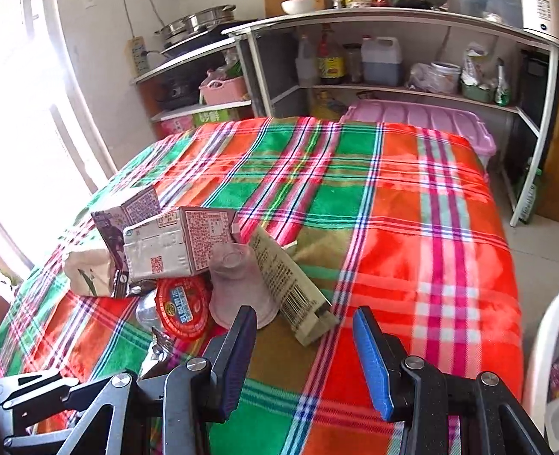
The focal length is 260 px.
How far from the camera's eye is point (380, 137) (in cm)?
28.6

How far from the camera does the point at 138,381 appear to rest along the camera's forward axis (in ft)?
0.225

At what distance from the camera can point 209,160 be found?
347 mm

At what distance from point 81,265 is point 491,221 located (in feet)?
1.234

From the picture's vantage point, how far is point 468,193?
0.648ft

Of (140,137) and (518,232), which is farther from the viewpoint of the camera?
(140,137)

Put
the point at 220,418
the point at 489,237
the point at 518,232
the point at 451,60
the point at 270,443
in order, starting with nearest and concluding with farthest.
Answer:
1. the point at 220,418
2. the point at 270,443
3. the point at 489,237
4. the point at 518,232
5. the point at 451,60

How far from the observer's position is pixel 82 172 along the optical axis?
3.453ft

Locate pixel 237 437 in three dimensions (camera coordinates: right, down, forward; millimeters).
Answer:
(-25, 109, 105)

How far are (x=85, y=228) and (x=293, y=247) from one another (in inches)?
12.48

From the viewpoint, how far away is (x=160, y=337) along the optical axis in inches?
5.80

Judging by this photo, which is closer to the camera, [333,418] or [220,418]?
[220,418]

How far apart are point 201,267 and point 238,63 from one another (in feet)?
3.240

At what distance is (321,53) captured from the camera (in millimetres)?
929

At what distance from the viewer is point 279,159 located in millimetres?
304

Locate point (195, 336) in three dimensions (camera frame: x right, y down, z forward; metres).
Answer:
(-0.053, 0.065, 0.145)

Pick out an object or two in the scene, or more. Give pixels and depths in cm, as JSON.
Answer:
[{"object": "red lid", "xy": [183, 307], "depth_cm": 14.4}, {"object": "beige wrapper", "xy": [288, 281], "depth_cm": 14.8}, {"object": "pink storage box", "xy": [424, 118], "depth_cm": 76.6}, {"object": "cup", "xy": [238, 290], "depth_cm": 15.2}]

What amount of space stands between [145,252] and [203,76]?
4.003ft
